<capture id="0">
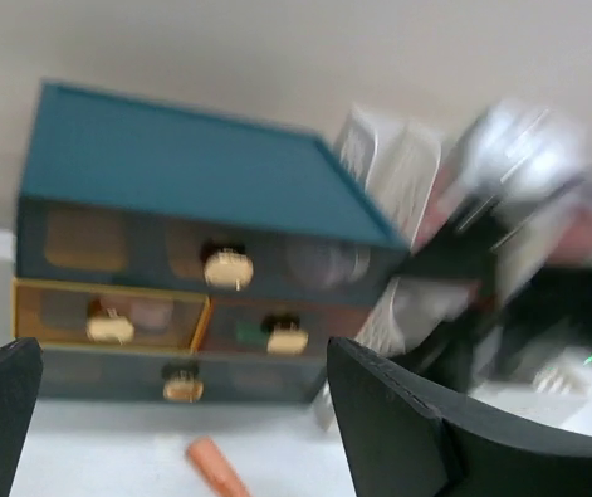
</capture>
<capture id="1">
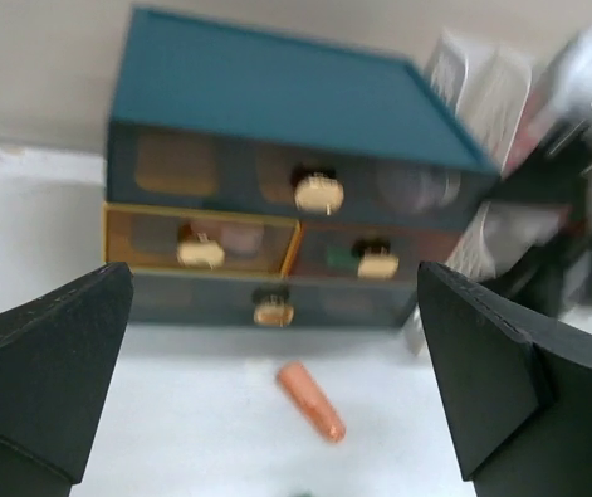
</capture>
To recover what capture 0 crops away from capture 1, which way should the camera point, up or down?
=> down
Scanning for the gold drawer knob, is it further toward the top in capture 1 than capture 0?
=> yes
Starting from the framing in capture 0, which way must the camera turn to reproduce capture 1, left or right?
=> left
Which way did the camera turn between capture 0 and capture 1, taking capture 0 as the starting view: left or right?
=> left
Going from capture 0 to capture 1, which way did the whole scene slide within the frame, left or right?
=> right
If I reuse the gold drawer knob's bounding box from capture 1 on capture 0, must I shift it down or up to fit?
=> down
